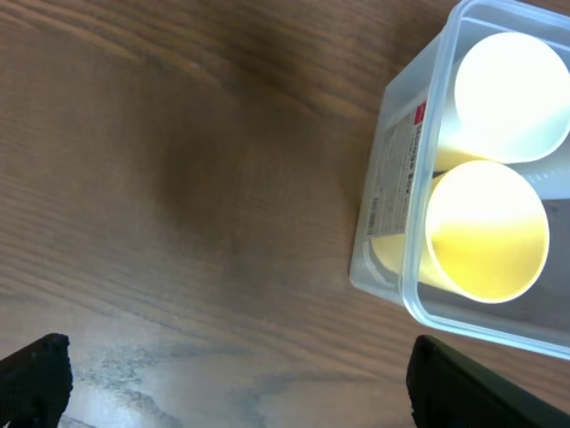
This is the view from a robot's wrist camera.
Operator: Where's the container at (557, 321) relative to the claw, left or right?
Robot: right
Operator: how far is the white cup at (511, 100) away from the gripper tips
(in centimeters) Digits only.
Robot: 22.9
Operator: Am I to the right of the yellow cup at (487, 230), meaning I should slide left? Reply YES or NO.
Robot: NO
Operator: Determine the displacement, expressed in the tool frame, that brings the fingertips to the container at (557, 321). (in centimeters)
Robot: right: 25.9; down: 13.9; forward: 17.2
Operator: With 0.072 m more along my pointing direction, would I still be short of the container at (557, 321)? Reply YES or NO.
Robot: YES
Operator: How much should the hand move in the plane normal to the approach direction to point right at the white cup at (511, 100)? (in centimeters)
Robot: right: 16.0; up: 3.4
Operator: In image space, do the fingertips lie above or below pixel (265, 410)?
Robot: above
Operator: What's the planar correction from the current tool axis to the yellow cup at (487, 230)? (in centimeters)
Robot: right: 15.8; down: 4.2
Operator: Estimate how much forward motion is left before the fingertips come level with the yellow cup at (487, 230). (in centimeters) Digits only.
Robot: 14.3
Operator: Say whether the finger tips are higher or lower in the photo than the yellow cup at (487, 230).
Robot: lower
